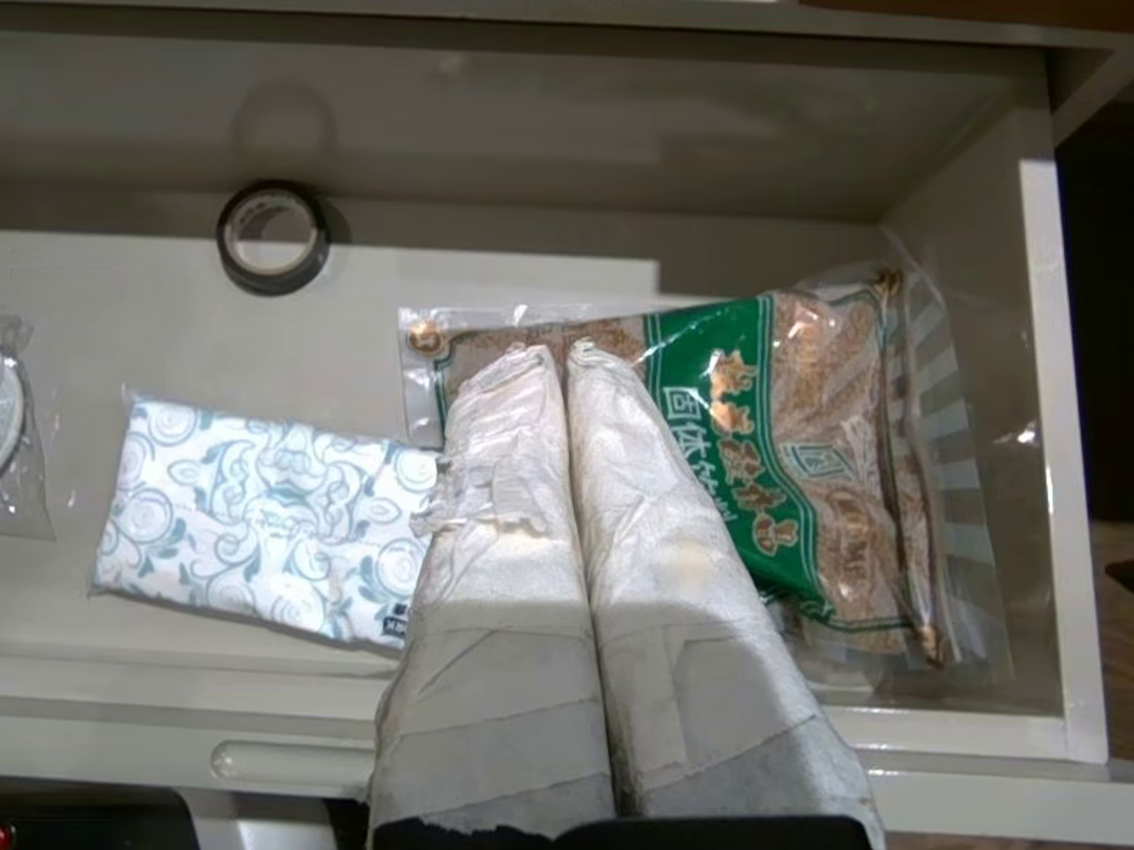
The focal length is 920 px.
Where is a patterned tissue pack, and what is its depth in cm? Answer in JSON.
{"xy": [262, 521], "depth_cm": 46.4}
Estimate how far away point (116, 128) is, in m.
0.474
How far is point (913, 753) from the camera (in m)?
0.337
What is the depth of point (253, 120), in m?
0.459
